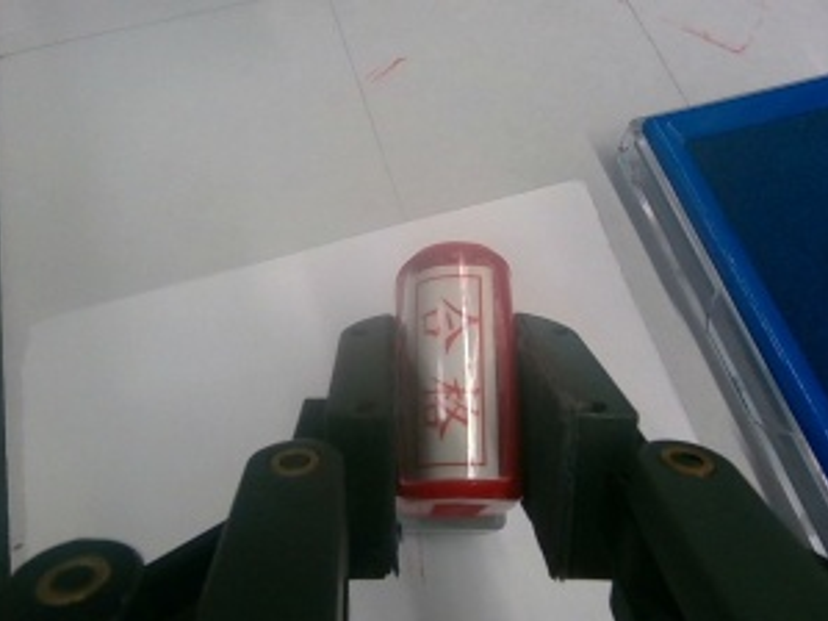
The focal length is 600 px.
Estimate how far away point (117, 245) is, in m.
0.16
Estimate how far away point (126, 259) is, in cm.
16.0
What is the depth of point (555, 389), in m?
0.08
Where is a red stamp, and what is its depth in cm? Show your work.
Position in the image: (452, 381)
Edges: (455, 242), (460, 516)
Span in the image = √((460 − 455)² + (516 − 242)²) = 274 px
Real span ≈ 4.4 cm
Distance from the camera = focal length × real span ÷ span in the image = 600 × 4.4 ÷ 274 = 9.6 cm
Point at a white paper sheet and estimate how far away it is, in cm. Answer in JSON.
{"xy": [189, 403], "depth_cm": 14.1}
